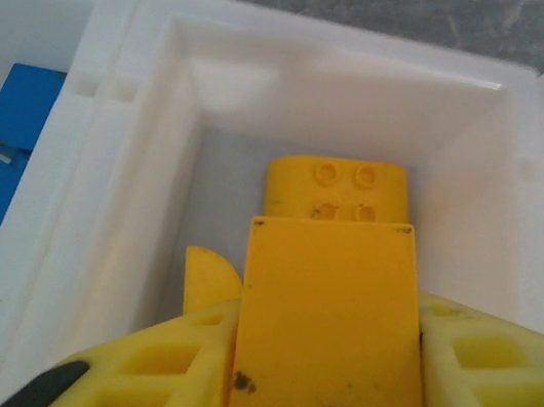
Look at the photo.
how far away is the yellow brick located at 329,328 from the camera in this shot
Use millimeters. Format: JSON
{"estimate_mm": 71}
